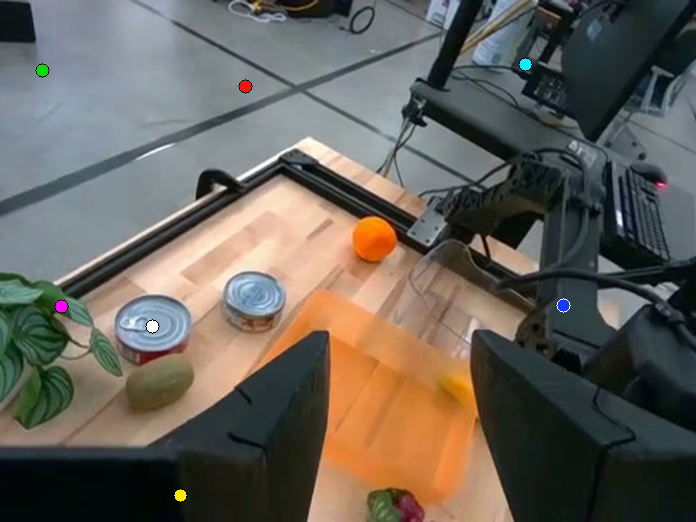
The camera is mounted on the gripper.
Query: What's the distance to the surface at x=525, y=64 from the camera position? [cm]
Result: 131.6
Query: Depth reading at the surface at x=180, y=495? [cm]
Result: 3.6
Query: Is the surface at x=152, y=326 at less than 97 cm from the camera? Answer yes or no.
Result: Yes
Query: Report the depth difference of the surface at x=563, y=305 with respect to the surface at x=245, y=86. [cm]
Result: -266.4
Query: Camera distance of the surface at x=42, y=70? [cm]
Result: 247.1
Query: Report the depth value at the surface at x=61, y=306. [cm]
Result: 47.0
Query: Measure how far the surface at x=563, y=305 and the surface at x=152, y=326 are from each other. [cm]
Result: 45.0
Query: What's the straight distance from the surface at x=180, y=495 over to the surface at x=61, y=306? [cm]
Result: 51.2
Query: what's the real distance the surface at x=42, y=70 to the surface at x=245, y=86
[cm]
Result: 109.8
